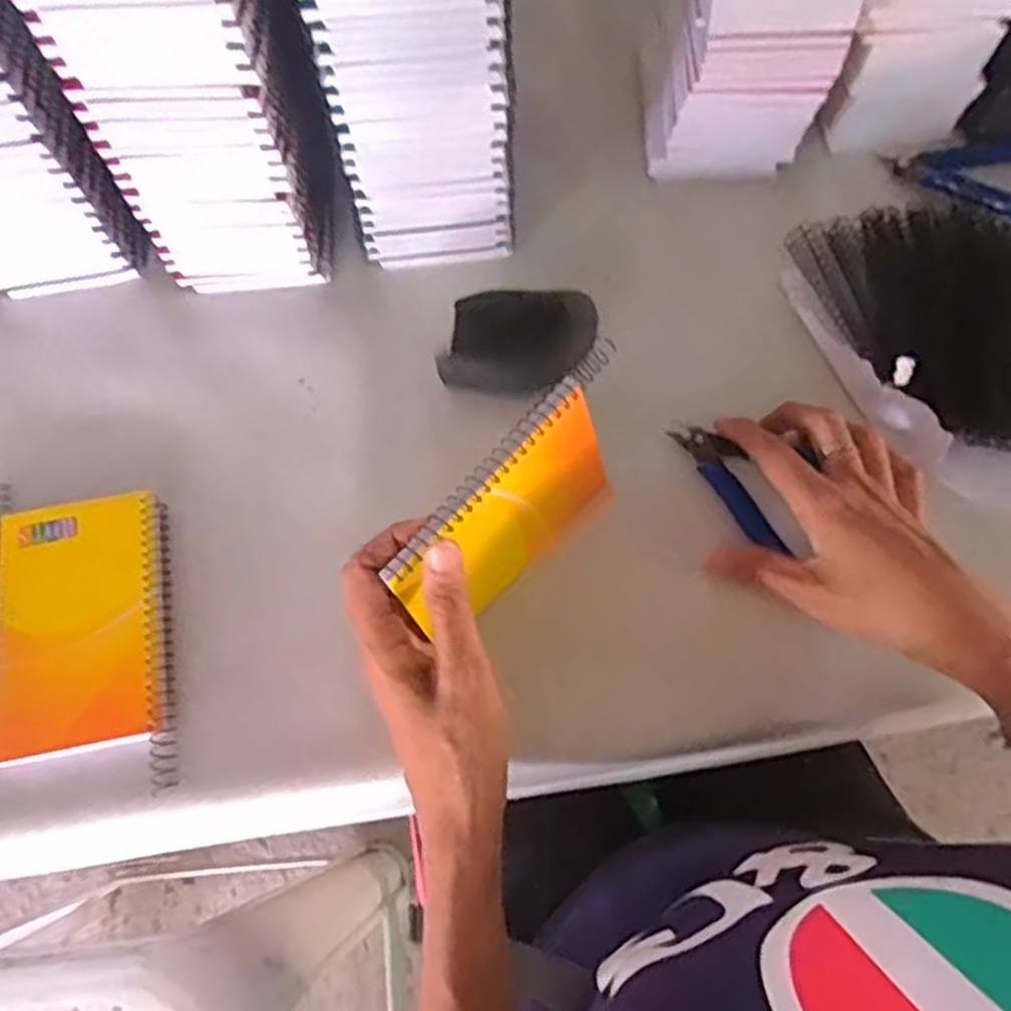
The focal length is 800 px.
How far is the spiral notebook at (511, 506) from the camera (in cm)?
39.9
